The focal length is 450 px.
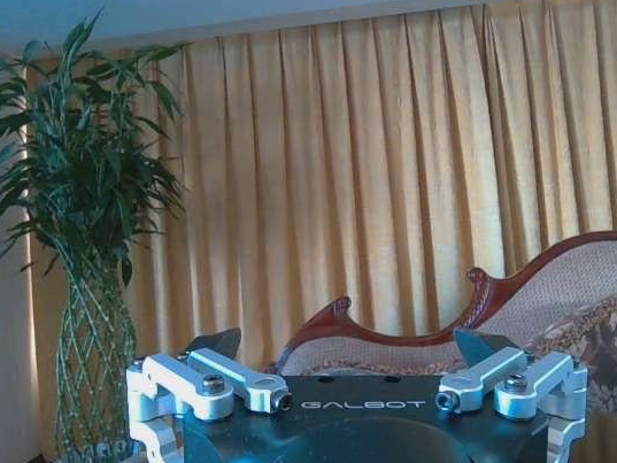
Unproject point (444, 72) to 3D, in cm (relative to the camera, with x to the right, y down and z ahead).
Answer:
(73.2, -85.6, 240.8)

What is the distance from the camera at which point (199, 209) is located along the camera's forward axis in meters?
2.56

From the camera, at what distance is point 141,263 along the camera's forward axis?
8.482 ft

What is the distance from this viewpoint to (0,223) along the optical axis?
2.45 m

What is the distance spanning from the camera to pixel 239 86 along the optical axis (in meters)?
2.56

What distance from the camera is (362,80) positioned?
247.1cm

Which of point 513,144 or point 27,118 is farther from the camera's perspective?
point 513,144

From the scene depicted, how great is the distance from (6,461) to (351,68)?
8.985 ft

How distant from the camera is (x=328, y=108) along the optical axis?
249.0 centimetres

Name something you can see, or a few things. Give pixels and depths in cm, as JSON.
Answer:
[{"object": "curtains", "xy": [393, 180], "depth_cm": 242.3}]

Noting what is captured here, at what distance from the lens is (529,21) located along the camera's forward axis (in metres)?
2.39

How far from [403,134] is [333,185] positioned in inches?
18.30

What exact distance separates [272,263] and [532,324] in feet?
4.38

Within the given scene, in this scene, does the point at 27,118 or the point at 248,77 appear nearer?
the point at 27,118

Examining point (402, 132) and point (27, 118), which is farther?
point (402, 132)

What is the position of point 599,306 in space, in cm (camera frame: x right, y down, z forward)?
(101.3, 26.1, 152.7)

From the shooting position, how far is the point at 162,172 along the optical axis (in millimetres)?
2033

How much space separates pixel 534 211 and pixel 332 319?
1271 millimetres
